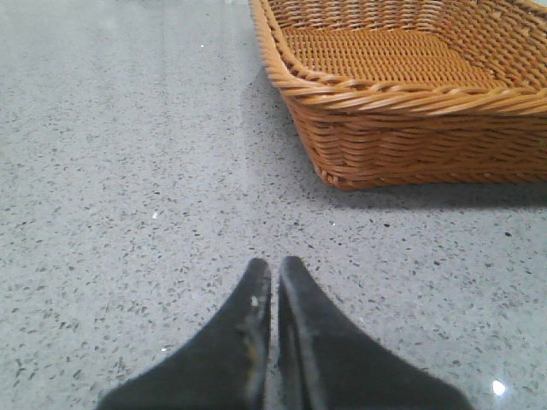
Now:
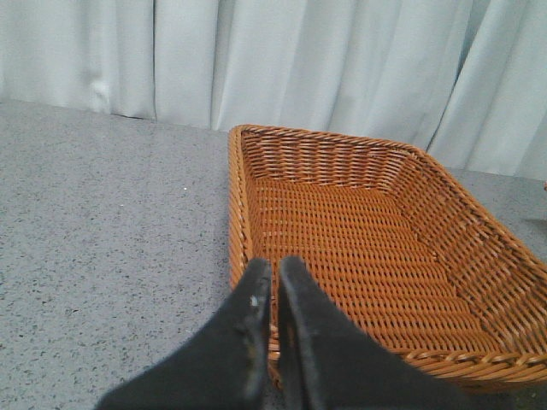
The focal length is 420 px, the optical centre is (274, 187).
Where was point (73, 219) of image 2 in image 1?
[87, 73]
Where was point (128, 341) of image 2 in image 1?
[160, 158]
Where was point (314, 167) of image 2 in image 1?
[344, 12]
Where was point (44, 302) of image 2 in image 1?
[65, 134]
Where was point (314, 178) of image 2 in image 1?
[345, 23]
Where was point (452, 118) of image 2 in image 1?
out of view
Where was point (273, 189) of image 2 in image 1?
[300, 37]
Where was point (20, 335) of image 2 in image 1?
[44, 159]
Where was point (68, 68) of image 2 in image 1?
out of view
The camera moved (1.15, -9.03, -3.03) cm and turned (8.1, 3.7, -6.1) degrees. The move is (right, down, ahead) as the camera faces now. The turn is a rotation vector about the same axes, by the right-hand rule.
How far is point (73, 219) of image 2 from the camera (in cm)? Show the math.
In image 1: (87, 73)
Lens distortion: small
Corrected for the turn = (87, 73) rotated by (-8.1, -3.7, 6.1) degrees = (70, 112)
Disparity in y = 112 - 219 = -107 px
Pixels from centre = 112 - 187 = -75 px
Depth = (focal length * move down - pixels from centre * move ahead) / disparity = (420 * (-9.03) - (-75) * (-3.03)) / (-107) = (-3792.6 - 227.25) / (-107) = -4019.85 / (-107) = 37.6 cm
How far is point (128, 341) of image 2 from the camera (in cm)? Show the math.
In image 1: (160, 158)
Lens distortion: small
Corrected for the turn = (160, 158) rotated by (-8.1, -3.7, 6.1) degrees = (131, 204)
Disparity in y = 204 - 341 = -137 px
Pixels from centre = 204 - 187 = 17 px
Depth = (focal length * move down - pixels from centre * move ahead) / disparity = (420 * (-9.03) - 17 * (-3.03)) / (-137) = (-3792.6 - (-51.51)) / (-137) = -3741.09 / (-137) = 27.3 cm
